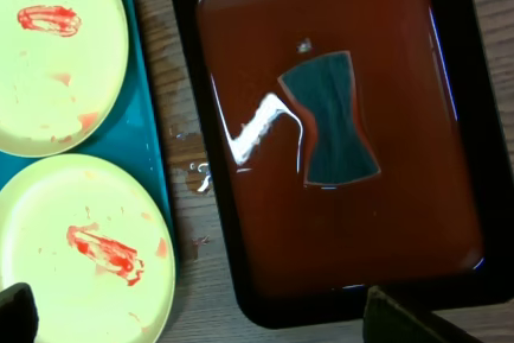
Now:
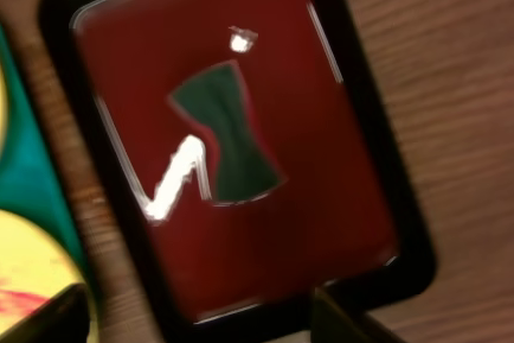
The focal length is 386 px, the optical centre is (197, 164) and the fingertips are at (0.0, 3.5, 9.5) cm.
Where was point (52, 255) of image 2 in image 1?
[144, 210]
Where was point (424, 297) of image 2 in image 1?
[504, 309]
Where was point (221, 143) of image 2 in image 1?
[321, 127]
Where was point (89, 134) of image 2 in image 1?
[197, 104]
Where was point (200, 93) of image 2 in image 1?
[313, 78]
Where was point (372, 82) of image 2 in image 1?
[491, 89]
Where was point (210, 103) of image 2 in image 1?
[320, 89]
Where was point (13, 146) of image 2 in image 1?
[124, 106]
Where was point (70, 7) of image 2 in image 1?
out of view
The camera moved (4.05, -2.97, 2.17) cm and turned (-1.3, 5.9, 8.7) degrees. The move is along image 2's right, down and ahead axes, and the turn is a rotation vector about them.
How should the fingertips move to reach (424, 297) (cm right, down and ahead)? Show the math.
Same point in image 1: (504, 309)
Lens distortion: small
With the camera's turn undone = (504, 309) rotated by (1.3, -5.9, -8.7) degrees = (458, 248)
Shift in y = 248 - 297 = -49 px
Pixels from centre = 248 - 164 = 84 px
Depth = (focal length · move down - pixels from centre · move ahead) / shift = (386 · (-2.97) - 84 · 2.17) / (-49) = (-1146.42 - 182.28) / (-49) = -1328.7 / (-49) = 27.1 cm
Right of the camera ≈ 16.1 cm
Down from the camera ≈ 9.4 cm
From the fingertips = (right, down, depth) - fingertips = (16.1, 9.4, 27.1) - (0.0, 3.5, 9.5) = (16.1, 5.9, 17.6) cm
Would closing now pinch that exact spot? no
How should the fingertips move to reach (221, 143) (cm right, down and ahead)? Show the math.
Same point in image 1: (321, 127)
Lens distortion: small
With the camera's turn undone = (321, 127) rotated by (1.3, -5.9, -8.7) degrees = (271, 104)
Shift in x = 271 - 221 = 50 px
Pixels from centre = 271 - 197 = 74 px
Depth = (focal length · move right - pixels from centre · move ahead) / shift = (386 · 4.05 - 74 · 2.17) / 50 = (1563.3 - 160.58) / 50 = 1402.72 / 50 = 28.1 cm
Right of the camera = (x - centre x) · depth / focal length = (221 - 197) · 28.1 / 386 = 1.7 cm
Down from the camera = (y - centre y) · depth / focal length = (143 - 164) · 28.1 / 386 = -1.5 cm
From the fingertips = (right, down, depth) - fingertips = (1.7, -1.5, 28.1) - (0.0, 3.5, 9.5) = (1.7, -5.0, 18.6) cm
Would closing now pinch that exact spot? no
